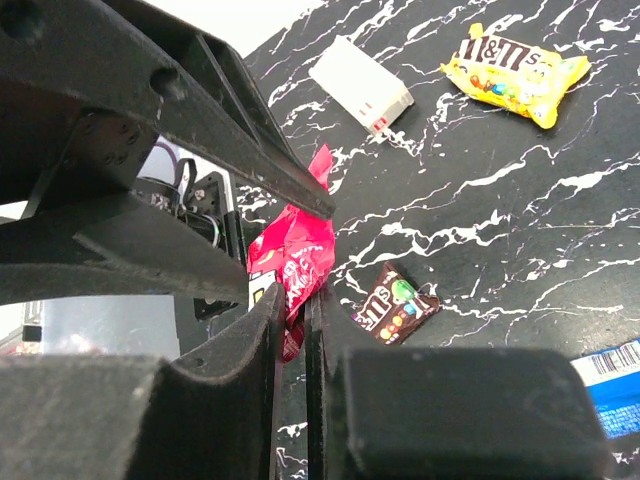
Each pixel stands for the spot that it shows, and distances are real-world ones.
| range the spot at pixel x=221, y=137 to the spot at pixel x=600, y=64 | 0.349 metres |
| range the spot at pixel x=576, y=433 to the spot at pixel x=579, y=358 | 0.292 metres |
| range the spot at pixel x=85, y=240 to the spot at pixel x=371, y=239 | 0.293 metres |
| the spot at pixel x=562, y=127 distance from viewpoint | 0.324 metres |
